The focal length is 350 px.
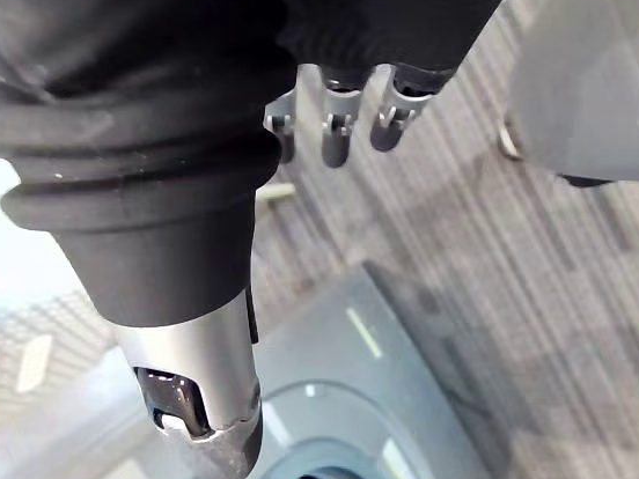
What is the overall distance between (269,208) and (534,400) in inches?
24.46

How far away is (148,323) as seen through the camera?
5.8 cm

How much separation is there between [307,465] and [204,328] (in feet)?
1.407

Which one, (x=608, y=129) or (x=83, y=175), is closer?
(x=83, y=175)

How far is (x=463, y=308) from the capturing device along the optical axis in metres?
0.640

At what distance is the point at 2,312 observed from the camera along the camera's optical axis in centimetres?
25.1

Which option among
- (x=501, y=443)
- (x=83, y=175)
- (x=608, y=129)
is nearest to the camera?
(x=83, y=175)

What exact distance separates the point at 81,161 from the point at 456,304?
2.211 ft

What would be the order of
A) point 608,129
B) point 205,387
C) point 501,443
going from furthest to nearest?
point 501,443 → point 608,129 → point 205,387

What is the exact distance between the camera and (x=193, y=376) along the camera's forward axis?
2.62 inches

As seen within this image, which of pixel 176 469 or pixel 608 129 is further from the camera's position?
pixel 176 469

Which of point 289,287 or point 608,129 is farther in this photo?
point 289,287

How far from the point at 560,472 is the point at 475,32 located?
0.834m

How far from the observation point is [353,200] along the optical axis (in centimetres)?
68.4

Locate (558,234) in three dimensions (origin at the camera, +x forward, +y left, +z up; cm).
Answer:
(54.8, -35.7, 0.8)

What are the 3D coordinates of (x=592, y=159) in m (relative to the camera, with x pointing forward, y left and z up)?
(0.172, -0.127, 0.038)

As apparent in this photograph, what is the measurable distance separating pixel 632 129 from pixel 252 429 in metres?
0.174

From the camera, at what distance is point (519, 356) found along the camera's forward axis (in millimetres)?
619

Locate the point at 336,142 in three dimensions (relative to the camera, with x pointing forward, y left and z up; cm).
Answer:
(17.2, -0.8, 4.7)

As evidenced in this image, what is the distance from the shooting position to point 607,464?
23.80 inches

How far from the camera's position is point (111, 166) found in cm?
4.3

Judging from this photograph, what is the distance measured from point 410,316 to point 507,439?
11.32 inches

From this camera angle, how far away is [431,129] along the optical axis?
59.1cm
